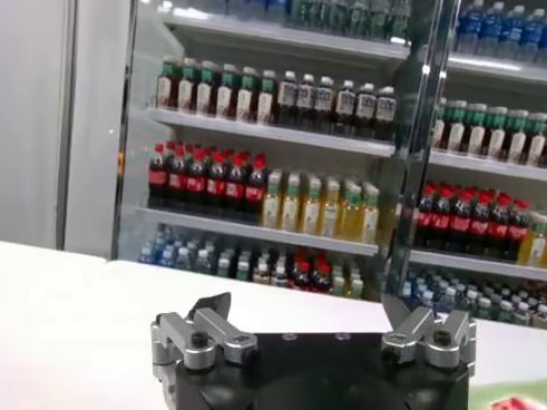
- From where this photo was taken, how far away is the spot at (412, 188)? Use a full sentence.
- The distance between the lens and the spot at (412, 188) is 119.3 cm.
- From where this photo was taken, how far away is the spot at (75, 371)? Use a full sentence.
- The distance between the lens and the spot at (75, 371) is 38.2 cm.
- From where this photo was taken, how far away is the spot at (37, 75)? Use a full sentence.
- The distance between the lens and the spot at (37, 75) is 197.0 cm.
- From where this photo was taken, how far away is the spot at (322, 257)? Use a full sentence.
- The distance between the lens and the spot at (322, 257) is 148.9 cm.
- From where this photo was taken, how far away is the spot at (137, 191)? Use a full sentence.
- The distance between the lens and the spot at (137, 191) is 136.9 cm.
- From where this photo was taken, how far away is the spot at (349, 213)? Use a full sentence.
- The distance between the lens and the spot at (349, 213) is 134.2 cm.
